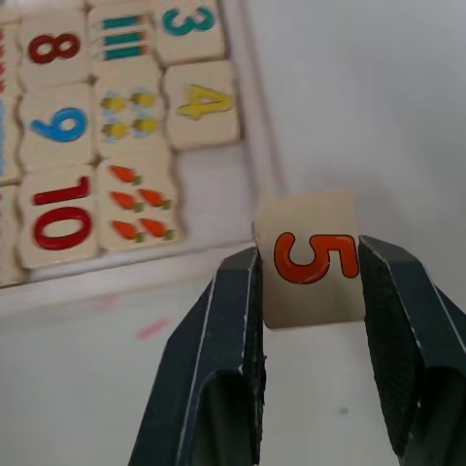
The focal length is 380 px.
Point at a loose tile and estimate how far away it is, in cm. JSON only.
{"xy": [310, 256], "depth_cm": 9.8}
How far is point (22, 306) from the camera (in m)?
0.130
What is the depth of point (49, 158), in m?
0.141
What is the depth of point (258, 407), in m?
0.070
